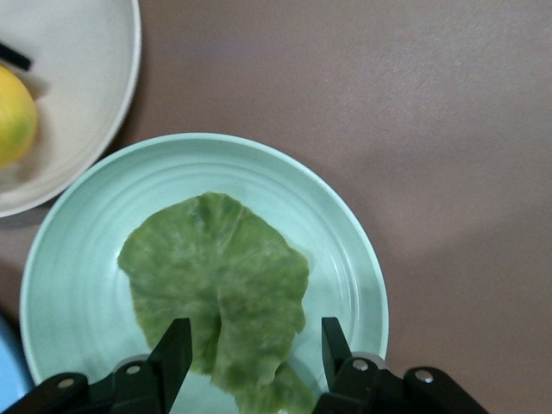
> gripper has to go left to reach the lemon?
Yes.
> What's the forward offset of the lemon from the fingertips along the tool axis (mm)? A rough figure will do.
~18 mm.
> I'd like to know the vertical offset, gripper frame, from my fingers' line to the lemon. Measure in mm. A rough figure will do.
Up: 109 mm.
